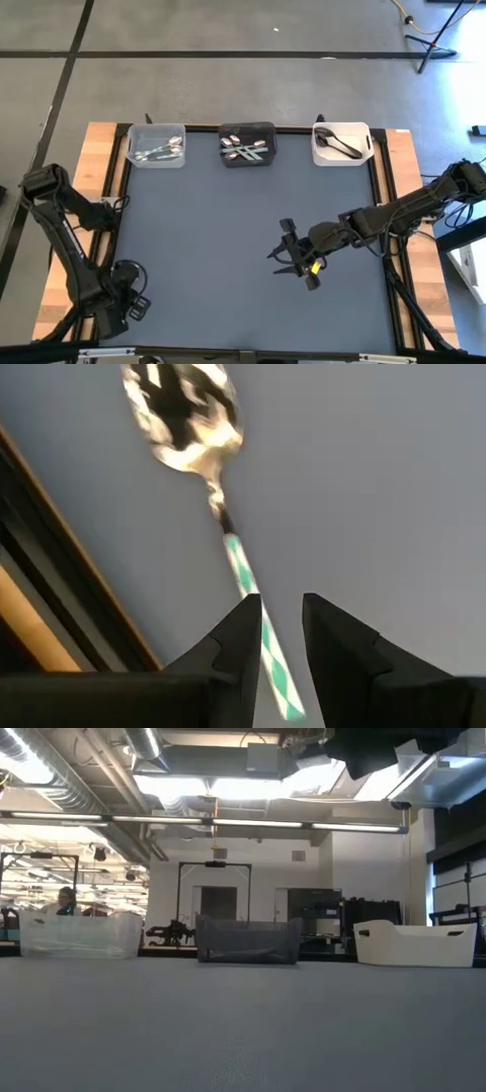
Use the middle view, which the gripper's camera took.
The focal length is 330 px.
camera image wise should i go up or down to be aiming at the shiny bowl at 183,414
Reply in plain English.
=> Should be up.
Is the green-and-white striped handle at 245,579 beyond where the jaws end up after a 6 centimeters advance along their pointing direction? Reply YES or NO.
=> NO
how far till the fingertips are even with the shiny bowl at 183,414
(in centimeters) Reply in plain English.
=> 3.2 centimeters more.
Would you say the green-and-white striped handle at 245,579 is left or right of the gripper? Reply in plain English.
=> Left, as far as I can tell.
